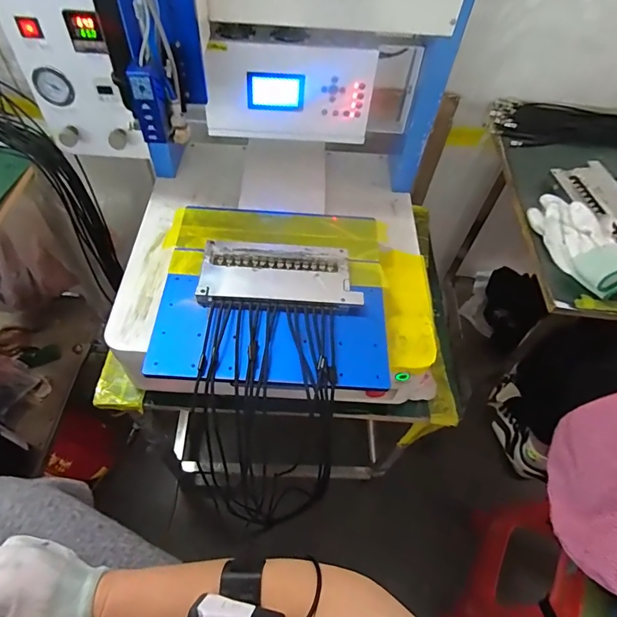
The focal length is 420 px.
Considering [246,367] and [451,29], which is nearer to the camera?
[246,367]

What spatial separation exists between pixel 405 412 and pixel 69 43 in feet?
2.416

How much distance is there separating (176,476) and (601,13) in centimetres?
134.2

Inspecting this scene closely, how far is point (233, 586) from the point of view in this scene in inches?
13.25

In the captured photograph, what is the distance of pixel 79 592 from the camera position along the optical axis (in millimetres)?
332

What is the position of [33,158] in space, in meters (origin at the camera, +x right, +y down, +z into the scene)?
(-0.455, -0.244, 0.692)

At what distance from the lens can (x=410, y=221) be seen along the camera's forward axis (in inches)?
28.86

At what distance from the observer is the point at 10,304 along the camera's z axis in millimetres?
923

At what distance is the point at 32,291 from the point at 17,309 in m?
0.054

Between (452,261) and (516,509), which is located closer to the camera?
(516,509)

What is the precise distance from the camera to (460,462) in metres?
1.530

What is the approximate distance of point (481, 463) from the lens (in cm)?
147.8

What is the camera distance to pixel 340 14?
57.9 cm

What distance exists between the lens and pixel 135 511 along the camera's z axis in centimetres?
107.8

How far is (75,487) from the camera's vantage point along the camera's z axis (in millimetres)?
498

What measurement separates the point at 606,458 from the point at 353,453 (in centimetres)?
57.7

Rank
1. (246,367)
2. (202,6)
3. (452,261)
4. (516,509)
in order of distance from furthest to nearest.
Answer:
(452,261)
(516,509)
(202,6)
(246,367)

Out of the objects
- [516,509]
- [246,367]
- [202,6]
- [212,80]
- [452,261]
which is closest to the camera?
[246,367]

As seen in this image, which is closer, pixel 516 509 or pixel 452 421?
pixel 452 421

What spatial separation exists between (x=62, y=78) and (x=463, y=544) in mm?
1680

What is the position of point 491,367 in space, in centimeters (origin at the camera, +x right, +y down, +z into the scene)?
(46.1, 15.5, 107.6)

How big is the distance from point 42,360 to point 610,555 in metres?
1.095

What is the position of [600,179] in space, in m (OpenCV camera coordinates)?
(0.473, -0.205, 0.724)
